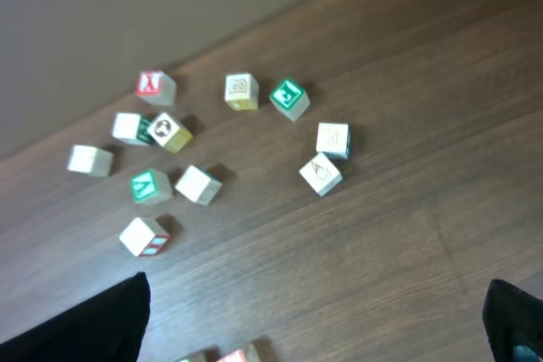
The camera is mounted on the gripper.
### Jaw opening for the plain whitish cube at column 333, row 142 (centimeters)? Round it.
~3 cm

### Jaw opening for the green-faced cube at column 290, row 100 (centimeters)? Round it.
~4 cm

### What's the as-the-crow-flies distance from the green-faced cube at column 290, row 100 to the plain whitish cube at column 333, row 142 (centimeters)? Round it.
~7 cm

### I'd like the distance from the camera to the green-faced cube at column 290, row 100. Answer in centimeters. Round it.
~37 cm

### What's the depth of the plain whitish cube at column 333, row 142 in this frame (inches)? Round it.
~14 in

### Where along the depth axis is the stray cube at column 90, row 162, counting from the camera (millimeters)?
~396 mm

